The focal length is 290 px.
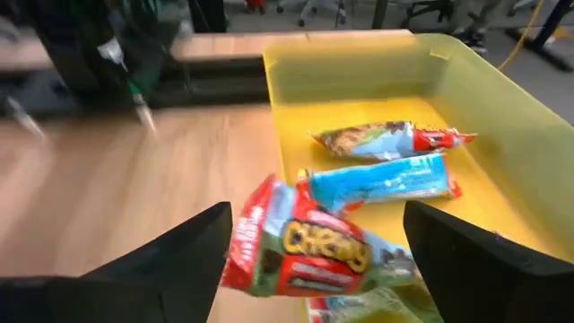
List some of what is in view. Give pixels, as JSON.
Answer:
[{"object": "red-and-white wrapped granola bar", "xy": [300, 249]}]

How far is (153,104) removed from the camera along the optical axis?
29.8cm

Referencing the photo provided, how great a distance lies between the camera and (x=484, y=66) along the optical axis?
0.25 m

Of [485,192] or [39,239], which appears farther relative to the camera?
[485,192]

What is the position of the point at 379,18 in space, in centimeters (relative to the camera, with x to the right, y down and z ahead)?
(70.9, -114.6, 232.1)

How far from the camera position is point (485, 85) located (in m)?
0.25

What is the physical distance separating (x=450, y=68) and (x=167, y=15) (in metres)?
0.39

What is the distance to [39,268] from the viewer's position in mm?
184

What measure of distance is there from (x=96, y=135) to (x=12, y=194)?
0.256ft

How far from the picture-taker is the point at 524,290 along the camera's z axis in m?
0.06

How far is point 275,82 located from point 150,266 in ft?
0.78

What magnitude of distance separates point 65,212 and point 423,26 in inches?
117.15

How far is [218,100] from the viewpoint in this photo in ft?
1.02

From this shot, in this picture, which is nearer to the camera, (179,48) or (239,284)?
(239,284)

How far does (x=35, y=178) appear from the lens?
0.24m

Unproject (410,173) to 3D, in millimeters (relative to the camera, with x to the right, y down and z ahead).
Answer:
(83, 8, 202)

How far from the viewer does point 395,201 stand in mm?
212

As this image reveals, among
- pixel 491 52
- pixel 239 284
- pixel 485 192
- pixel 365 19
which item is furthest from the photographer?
pixel 365 19
